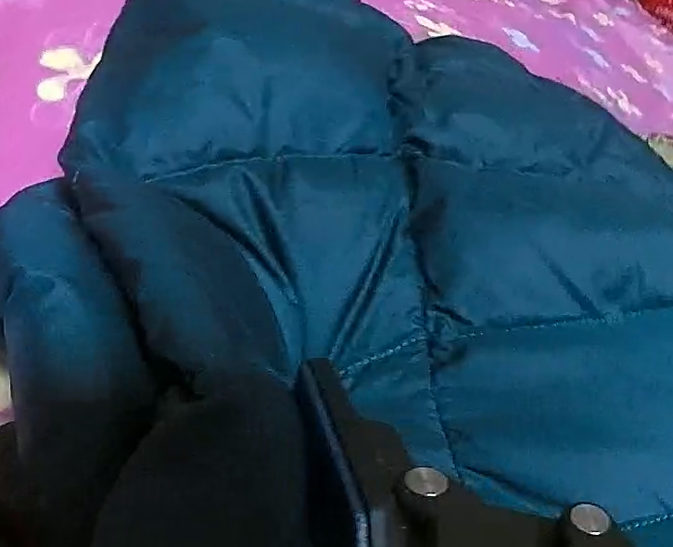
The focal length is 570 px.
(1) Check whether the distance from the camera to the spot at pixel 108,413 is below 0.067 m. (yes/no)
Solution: no
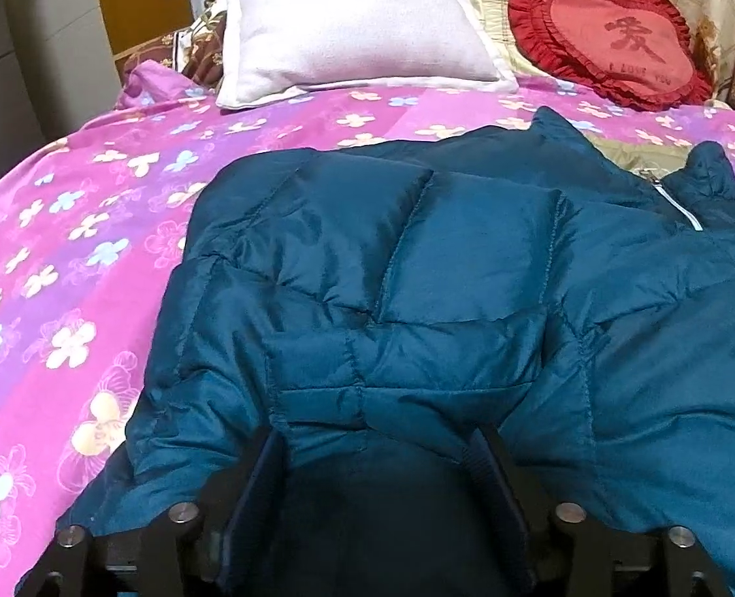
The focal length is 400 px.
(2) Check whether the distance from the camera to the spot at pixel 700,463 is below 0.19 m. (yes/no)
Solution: yes
